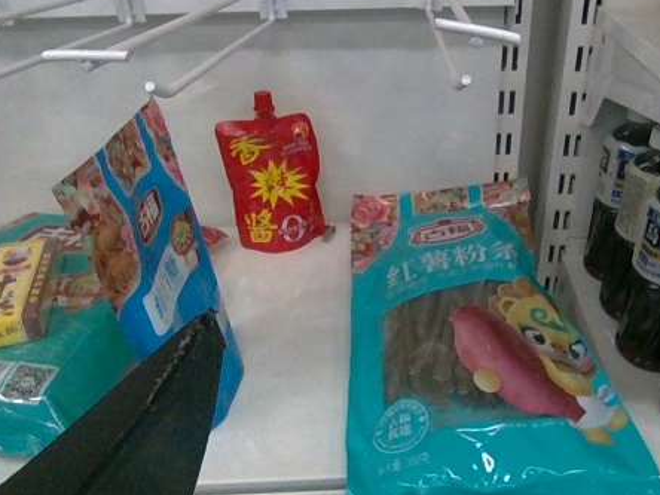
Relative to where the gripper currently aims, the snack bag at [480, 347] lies 4.8 centimeters to the right and 25.1 centimeters down.
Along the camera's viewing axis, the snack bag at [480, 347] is 44.9 centimeters out.
